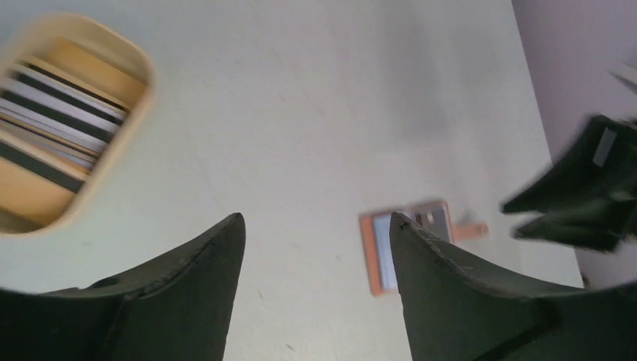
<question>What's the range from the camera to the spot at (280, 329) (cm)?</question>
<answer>36 cm or so.</answer>
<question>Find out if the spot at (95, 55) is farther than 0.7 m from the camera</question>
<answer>no</answer>
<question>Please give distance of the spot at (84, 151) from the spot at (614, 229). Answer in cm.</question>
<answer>The distance is about 47 cm.</answer>
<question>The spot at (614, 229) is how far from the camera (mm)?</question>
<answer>It's about 283 mm away.</answer>
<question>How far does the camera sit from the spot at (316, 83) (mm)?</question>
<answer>Roughly 424 mm.</answer>
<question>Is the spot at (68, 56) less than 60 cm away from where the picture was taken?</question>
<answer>yes</answer>
